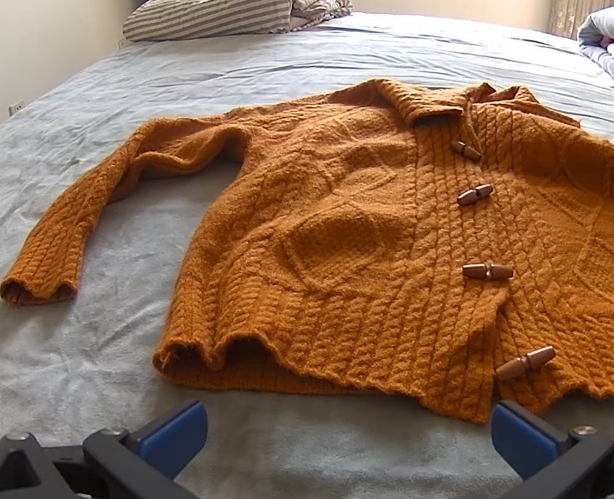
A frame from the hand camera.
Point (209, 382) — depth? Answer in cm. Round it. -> 25 centimeters
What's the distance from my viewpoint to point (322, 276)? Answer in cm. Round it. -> 30 centimeters
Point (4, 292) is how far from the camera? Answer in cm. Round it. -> 32 centimeters
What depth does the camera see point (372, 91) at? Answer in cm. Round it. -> 58 centimeters
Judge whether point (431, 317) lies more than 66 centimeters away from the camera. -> No
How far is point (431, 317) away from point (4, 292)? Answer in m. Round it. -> 0.35 meters
